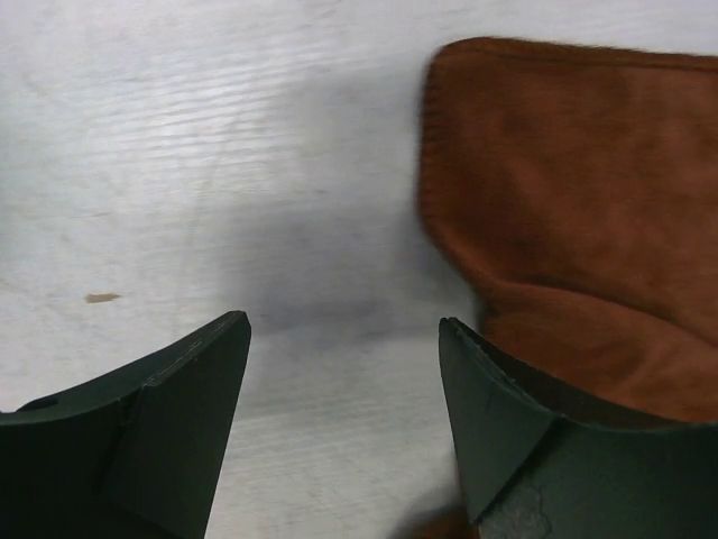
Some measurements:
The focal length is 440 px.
> Distance from camera: which is greater, the spot at (592,113) or the spot at (636,352)?
The spot at (636,352).
> What distance is the spot at (516,25) from the camera at? In cm, please.
About 14.4 centimeters.
> I'd like the distance from the camera to the spot at (81,276). In cm, please.
About 16.0 centimeters.
> How far does the spot at (452,211) sit from the spot at (376,101)? In cm, please.
About 4.7 centimeters.
> how far apart the spot at (516,25) and the spot at (592,113)
In cm, please.
About 4.1 centimeters.
> Need depth of the spot at (452,211) from the camera. In cm, please.
About 16.0 centimeters.
> When you look at this photo, can you tell me which of the two, the spot at (376,101) or the spot at (328,352), is positioned farther away from the camera that took it?
The spot at (328,352).
